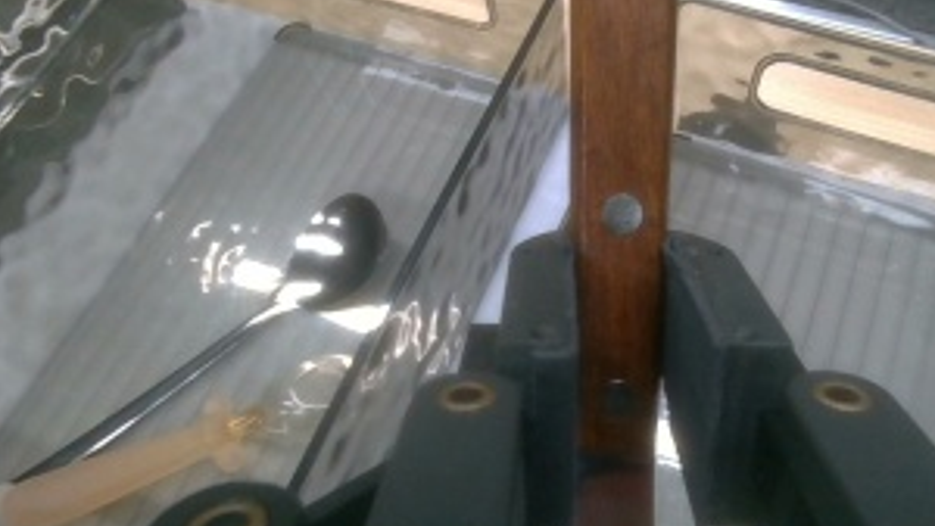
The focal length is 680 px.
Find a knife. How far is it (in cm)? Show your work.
Pixel: (621, 104)
Endpoints: (575, 242), (662, 242)
Apparent size = 662 − 575 = 87 px
Actual size ≈ 1.1 cm
Depth = focal length × actual size / apparent size = 680 × 1.1 / 87 = 8.6 cm
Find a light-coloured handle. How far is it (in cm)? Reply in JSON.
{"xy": [98, 480], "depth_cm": 22.3}
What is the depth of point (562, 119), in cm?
29.3
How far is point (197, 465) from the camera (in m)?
0.238
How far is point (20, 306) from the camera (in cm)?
24.2
